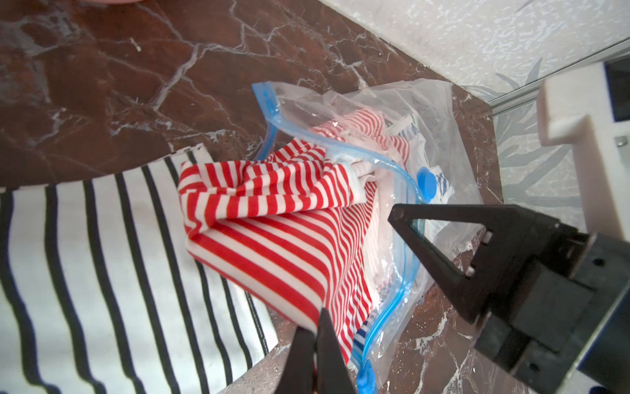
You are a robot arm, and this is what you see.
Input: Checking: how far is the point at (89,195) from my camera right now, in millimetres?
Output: That's 156 mm.
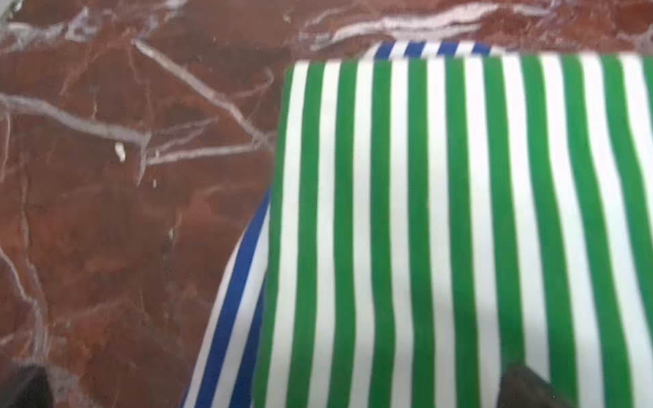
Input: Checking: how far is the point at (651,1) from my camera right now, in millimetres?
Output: That's 245 mm.
